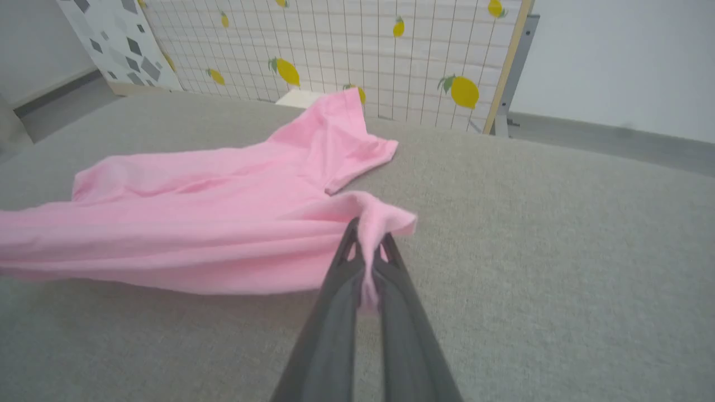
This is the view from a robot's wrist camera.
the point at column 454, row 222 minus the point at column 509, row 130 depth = -71.7 centimetres
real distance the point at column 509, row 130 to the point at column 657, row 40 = 42.5 centimetres
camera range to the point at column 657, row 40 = 68.4 centimetres
